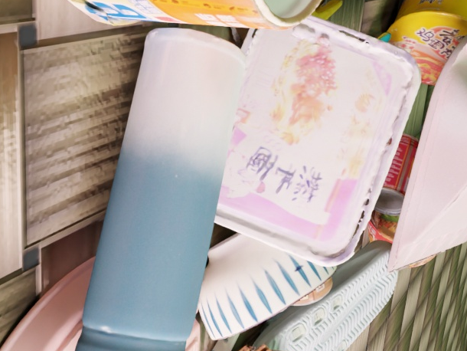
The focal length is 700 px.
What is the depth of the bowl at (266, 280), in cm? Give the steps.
Edges: (210, 339), (335, 268)
Actual size: about 11.8 cm
Size in the image = sqrt((335 - 210)^2 + (339 - 268)^2) = 144 px
Depth = focal length * actual size / size in the image = 700 * 11.8 / 144 = 57.4 cm
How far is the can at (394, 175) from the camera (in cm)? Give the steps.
Edges: (412, 136), (385, 215)
Actual size: about 11.0 cm
Size in the image = sqrt((412 - 385)^2 + (215 - 136)^2) = 83 px
Depth = focal length * actual size / size in the image = 700 * 11.0 / 83 = 92.8 cm
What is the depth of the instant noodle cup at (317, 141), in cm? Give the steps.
Edges: (349, 28), (268, 245)
Actual size: about 18.0 cm
Size in the image = sqrt((349 - 268)^2 + (245 - 28)^2) = 232 px
Depth = focal length * actual size / size in the image = 700 * 18.0 / 232 = 54.3 cm
